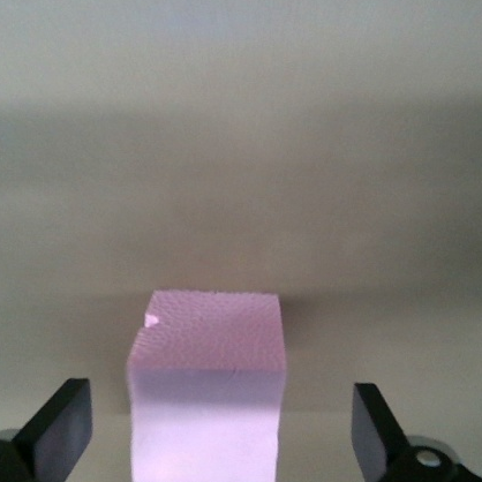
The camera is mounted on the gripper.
Give the two-axis move, ignoring depth, that centers the gripper on the pink block at 209,399. Answer: 5 mm left; 0 mm up
